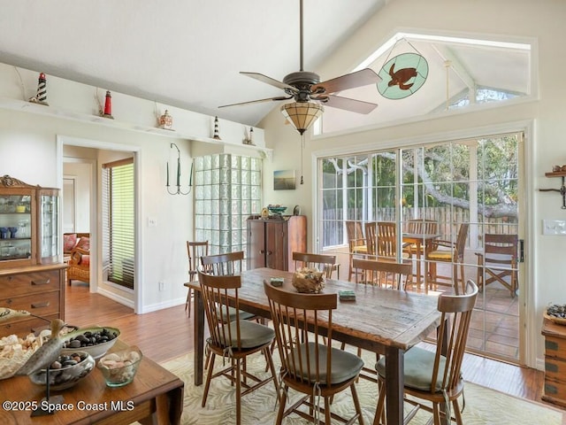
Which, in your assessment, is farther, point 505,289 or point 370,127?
point 370,127

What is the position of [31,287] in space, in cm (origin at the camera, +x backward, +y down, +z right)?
(-327, 72, -244)

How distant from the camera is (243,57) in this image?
3.99m

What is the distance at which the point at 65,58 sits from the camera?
3.32 meters

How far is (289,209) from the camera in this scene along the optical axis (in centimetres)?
494

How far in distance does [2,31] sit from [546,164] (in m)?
4.86

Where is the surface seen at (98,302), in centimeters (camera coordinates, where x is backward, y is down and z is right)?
(-518, 138, -283)

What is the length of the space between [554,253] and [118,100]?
4.50m

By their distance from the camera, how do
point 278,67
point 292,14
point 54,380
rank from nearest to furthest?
1. point 54,380
2. point 292,14
3. point 278,67

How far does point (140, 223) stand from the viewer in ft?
14.9

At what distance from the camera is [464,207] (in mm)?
3439

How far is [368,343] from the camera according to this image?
5.93ft

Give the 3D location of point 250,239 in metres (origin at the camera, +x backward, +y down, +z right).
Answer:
(-4.82, 0.39, -0.46)

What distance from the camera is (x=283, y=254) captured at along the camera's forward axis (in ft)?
14.6

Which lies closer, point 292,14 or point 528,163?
point 528,163

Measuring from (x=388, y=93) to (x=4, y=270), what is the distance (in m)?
4.42

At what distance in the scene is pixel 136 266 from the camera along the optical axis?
4.55 meters

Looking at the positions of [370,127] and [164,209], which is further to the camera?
[164,209]

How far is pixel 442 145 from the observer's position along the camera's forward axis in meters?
3.56

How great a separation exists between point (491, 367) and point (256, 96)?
13.5 feet

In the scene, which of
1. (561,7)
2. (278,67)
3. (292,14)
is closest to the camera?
(561,7)

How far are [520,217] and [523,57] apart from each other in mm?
1512

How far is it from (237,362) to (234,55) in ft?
10.8
